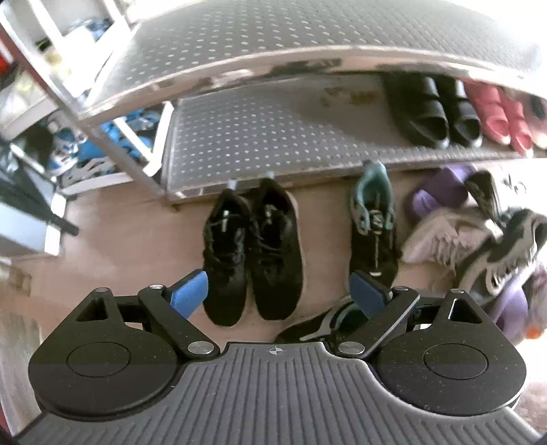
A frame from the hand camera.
If we cropped this photo down to only its right half, would the purple shoe near (x=445, y=189) still be in it?
Answer:
Yes.
After a horizontal flip of the picture, which one should I tell a viewer is the leftmost, the purple shoe near (x=445, y=189) or the black shoe near (x=276, y=268)?
Answer:
The purple shoe.
If this picture were rotated 90 degrees clockwise, which of the black shoe near (x=276, y=268) or the purple shoe near (x=445, y=189) would be further left?
Answer:
The black shoe.
